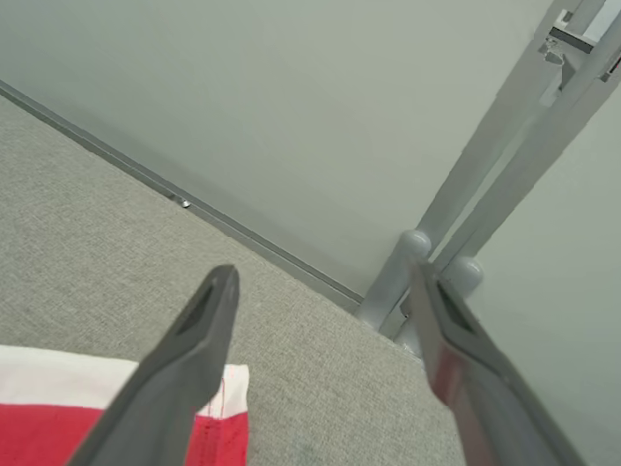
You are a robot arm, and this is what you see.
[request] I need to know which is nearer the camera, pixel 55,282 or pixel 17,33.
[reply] pixel 55,282
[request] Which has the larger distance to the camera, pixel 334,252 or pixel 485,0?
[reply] pixel 334,252
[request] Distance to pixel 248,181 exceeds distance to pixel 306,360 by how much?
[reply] 37.3 centimetres
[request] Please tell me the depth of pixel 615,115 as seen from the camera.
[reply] 37.3 centimetres
